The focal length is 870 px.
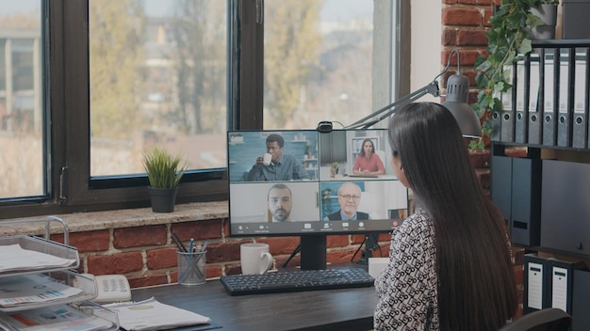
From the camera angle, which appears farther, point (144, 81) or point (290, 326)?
point (144, 81)

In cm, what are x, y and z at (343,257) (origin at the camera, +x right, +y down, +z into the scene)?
(17, 32, 304)

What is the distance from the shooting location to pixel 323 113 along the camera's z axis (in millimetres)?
3207

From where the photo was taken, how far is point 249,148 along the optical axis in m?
2.61

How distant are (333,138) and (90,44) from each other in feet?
2.66

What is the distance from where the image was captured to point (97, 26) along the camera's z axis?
8.89ft

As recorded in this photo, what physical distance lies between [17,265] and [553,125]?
1.91m

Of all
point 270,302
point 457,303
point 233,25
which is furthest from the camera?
point 233,25

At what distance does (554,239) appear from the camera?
305 cm

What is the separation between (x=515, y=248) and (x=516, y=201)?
0.99 feet

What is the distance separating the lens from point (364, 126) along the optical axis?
9.10ft

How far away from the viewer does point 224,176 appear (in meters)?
2.99

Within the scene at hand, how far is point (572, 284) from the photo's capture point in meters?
3.02

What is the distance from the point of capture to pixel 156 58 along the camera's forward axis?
2840 mm

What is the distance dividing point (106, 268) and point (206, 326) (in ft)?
1.92

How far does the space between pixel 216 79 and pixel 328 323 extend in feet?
3.58

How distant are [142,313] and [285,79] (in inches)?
45.9

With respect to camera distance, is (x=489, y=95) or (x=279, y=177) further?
(x=489, y=95)

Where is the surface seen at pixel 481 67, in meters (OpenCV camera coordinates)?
(0.68, -0.36, 3.18)

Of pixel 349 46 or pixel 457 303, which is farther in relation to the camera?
pixel 349 46

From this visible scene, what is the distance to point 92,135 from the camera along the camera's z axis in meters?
2.74

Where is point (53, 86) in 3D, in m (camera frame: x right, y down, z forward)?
(-0.73, -0.24, 2.63)

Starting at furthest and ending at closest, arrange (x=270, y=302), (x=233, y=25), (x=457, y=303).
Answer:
(x=233, y=25), (x=270, y=302), (x=457, y=303)
